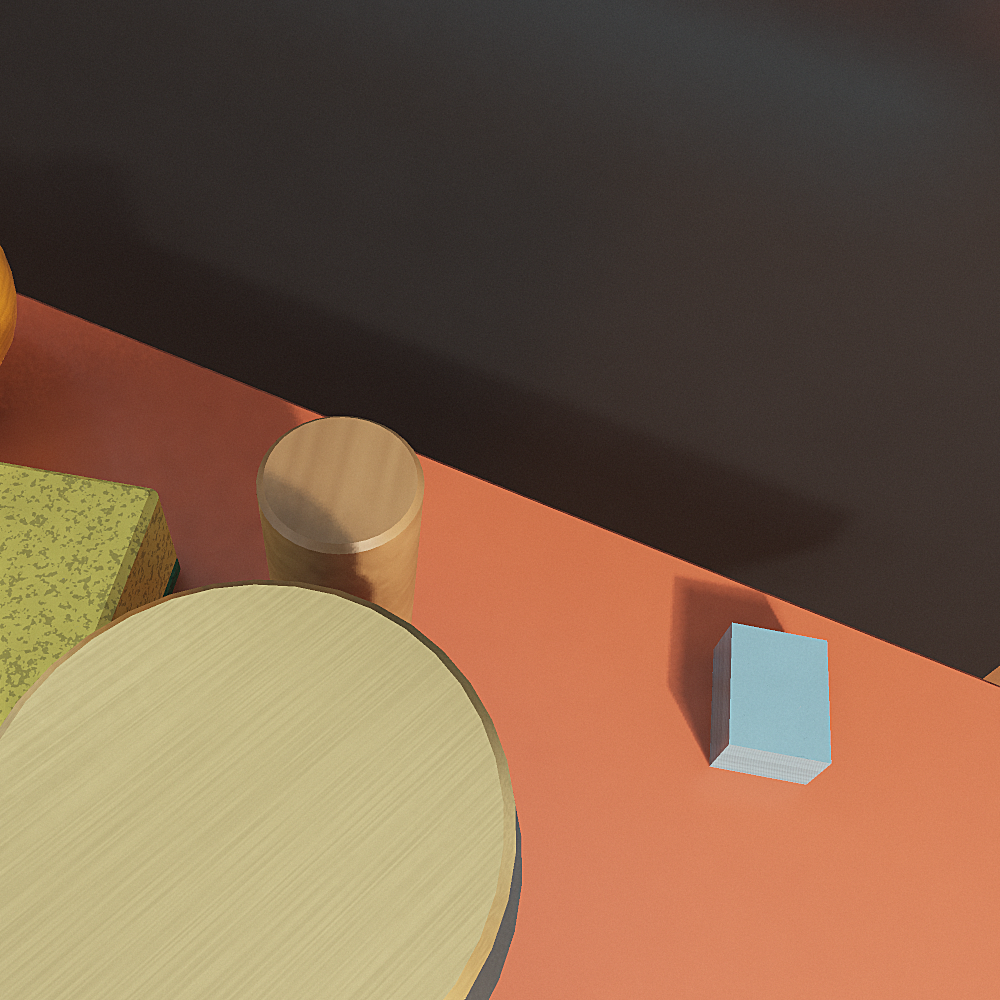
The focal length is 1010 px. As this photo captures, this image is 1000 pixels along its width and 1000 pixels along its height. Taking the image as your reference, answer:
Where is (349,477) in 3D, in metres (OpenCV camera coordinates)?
(-0.031, -0.005, 0.205)

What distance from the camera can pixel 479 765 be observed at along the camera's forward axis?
0.15 metres

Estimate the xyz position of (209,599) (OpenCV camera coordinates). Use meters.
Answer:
(-0.045, 0.015, 0.155)

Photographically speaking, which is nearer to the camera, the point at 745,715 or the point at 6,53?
the point at 745,715

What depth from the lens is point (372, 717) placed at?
0.15 meters

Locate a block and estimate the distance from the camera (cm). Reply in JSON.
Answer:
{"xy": [770, 704], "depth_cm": 26.6}

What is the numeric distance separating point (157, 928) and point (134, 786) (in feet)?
0.06

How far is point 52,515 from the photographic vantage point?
0.809 feet

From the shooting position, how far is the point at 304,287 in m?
0.56

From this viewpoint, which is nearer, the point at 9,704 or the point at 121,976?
the point at 121,976

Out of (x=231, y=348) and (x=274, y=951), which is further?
(x=231, y=348)

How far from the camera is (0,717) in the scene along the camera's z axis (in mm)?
218

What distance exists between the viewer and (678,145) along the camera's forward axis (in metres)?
0.41

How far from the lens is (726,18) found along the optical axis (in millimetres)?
359

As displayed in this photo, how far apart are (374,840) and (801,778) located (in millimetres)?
167

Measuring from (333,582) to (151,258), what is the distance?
45.3 cm

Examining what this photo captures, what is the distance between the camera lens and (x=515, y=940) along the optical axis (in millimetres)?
244

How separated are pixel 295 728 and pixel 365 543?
5.8cm
